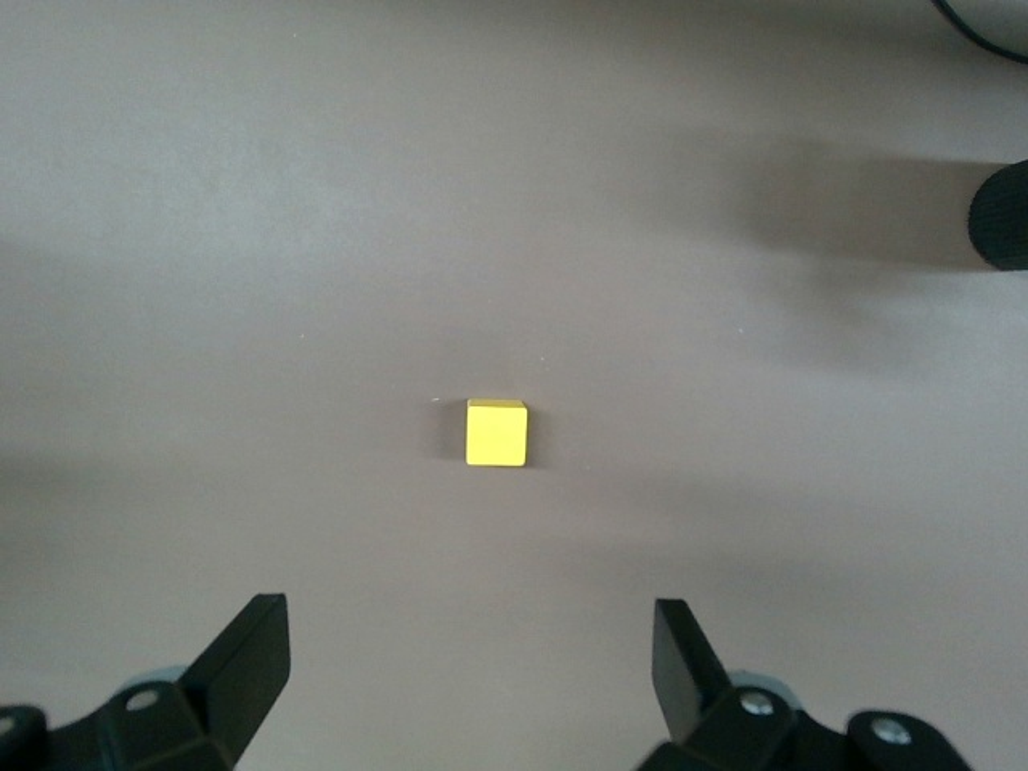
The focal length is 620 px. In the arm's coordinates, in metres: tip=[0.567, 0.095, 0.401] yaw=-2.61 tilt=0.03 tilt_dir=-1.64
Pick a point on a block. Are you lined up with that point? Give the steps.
Block: at (495, 436)
Where the gripper would land: (492, 422)
Gap right in the picture: about 0.002 m
Gap up in the picture: about -0.012 m
Picture right, in the arm's axes = (cos(yaw), sin(yaw)) = (cos(-2.61), sin(-2.61)) = (-0.862, -0.507)
Picture up, in the arm's axes = (-sin(yaw), cos(yaw)) = (0.507, -0.862)
Move = gap right * picture right + gap up * picture up = 0.002 * (-0.862, -0.507) + (-0.012) * (0.507, -0.862) = (-0.008, 0.009) m
Goal = tip + move = (0.567, 0.095) + (-0.008, 0.009) = (0.559, 0.104) m
Length of the move = sqrt((-0.008)^2 + 0.009^2) = 0.012 m
Lined up (within 0.02 m)? 0.012 < 0.02, so yes
